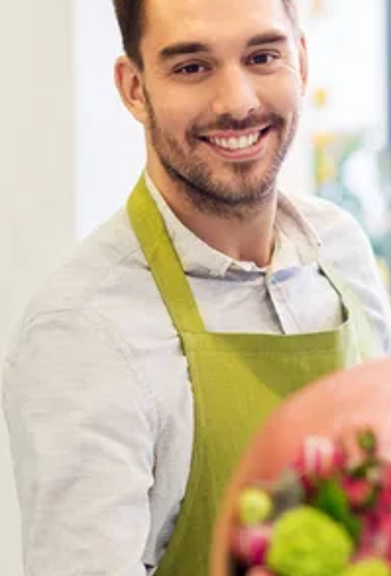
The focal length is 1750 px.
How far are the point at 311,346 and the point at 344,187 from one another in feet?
6.05

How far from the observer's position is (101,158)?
2.42m

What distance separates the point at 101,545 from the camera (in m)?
1.54

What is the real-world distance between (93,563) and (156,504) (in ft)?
0.66

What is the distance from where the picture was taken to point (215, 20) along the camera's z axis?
1.71m

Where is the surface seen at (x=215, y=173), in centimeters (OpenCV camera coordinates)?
(2, -11, 176)

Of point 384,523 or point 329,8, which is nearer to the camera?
point 384,523

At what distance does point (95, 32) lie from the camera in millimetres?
2403

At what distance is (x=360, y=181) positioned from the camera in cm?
366

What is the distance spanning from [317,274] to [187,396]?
302 millimetres

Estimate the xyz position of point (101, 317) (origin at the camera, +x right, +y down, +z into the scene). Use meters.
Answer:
(-0.09, 0.03, 1.70)

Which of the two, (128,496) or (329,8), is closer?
(128,496)

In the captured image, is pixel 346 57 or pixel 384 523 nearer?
pixel 384 523

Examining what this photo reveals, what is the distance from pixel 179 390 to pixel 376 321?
391 millimetres

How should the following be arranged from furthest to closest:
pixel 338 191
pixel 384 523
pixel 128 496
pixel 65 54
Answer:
pixel 338 191
pixel 65 54
pixel 128 496
pixel 384 523

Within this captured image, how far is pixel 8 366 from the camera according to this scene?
1.70 m

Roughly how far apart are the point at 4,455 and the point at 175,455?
0.79m

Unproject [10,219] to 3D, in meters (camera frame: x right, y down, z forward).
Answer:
(-0.26, -0.10, 2.44)

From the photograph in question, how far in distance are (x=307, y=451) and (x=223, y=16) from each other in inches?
30.3

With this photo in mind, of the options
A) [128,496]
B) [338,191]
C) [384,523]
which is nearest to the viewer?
[384,523]

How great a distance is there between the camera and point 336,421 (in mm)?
1104

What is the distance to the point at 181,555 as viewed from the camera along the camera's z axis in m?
1.74

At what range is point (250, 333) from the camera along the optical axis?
1.81m
